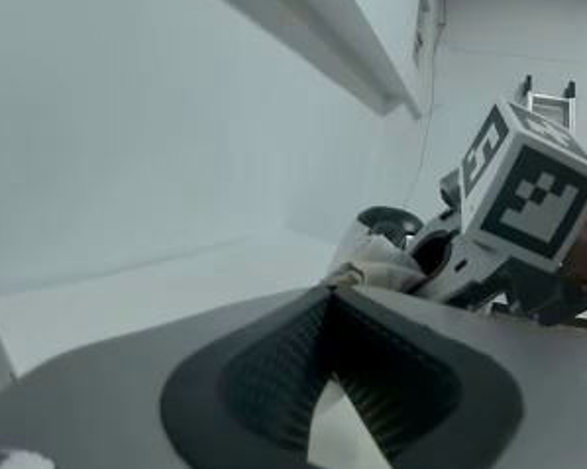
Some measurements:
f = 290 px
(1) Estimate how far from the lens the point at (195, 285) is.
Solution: I'd say 55.3 centimeters.
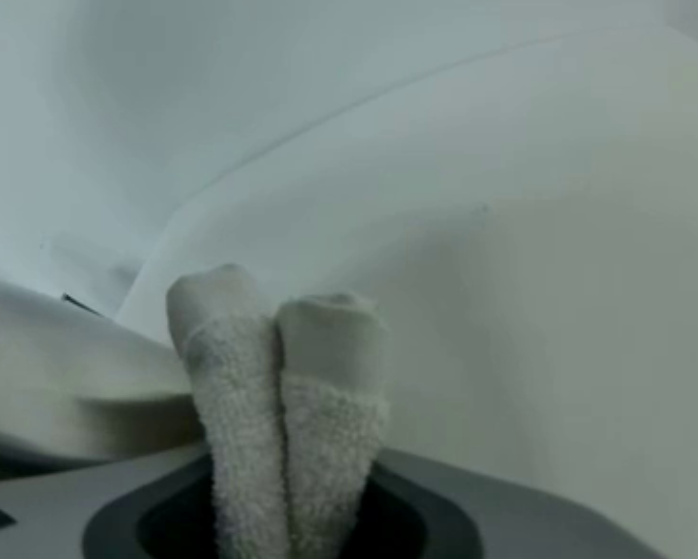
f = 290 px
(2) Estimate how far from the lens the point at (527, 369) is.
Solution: I'd say 10.8 centimeters.
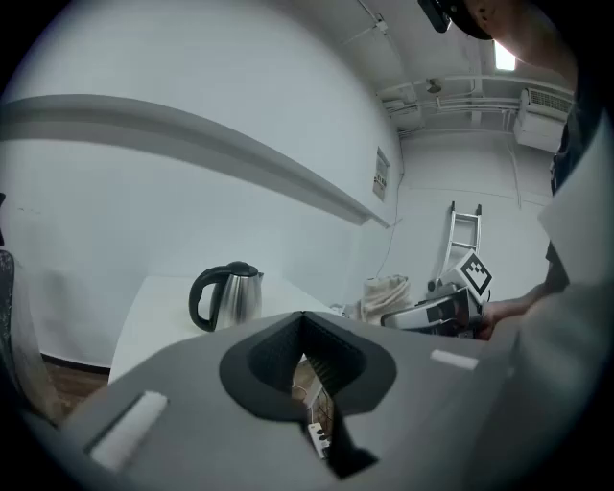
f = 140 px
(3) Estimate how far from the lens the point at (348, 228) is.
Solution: I'd say 140.7 centimeters.
